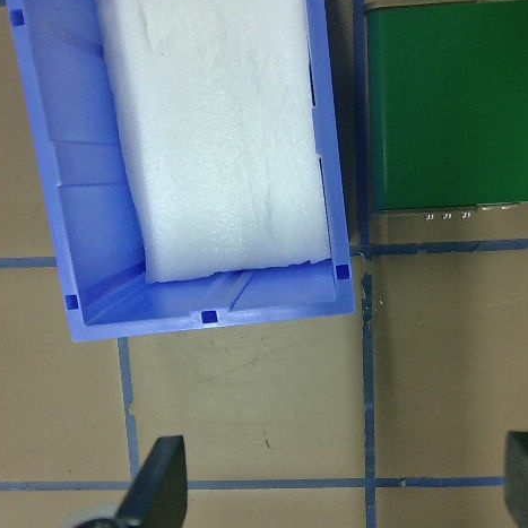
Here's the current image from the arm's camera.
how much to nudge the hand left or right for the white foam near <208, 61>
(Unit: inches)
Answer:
3.6 left
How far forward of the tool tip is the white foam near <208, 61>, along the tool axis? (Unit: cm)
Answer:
30.0
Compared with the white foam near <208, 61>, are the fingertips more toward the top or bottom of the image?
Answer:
bottom
